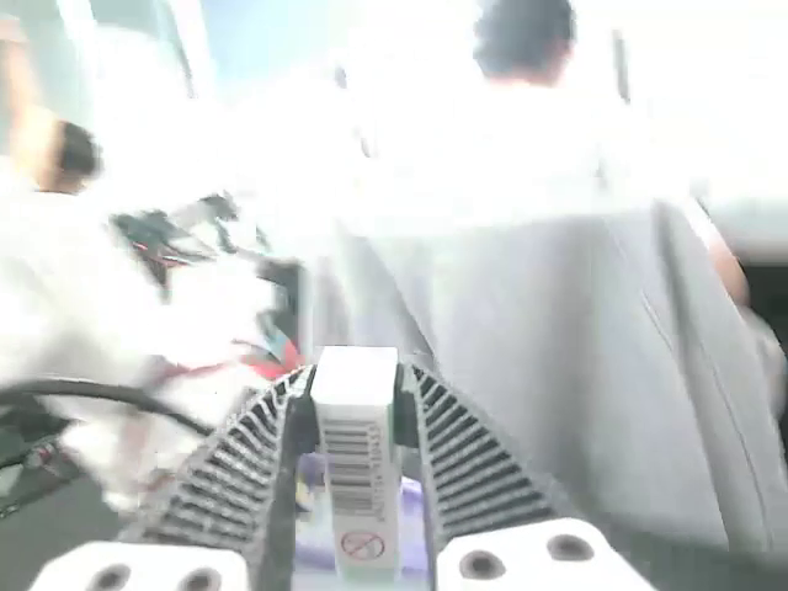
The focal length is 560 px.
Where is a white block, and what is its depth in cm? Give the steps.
Position in the image: (358, 473)
Opposite edges: (328, 465), (399, 462)
Size in pixels = sqrt((399 - 328)^2 + (465 - 462)^2) = 71 px
Real size ≈ 1.6 cm
Depth = focal length * real size / size in pixels = 560 * 1.6 / 71 = 12.6 cm
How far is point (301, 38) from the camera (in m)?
2.44
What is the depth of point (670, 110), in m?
1.63
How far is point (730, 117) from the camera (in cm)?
152.7
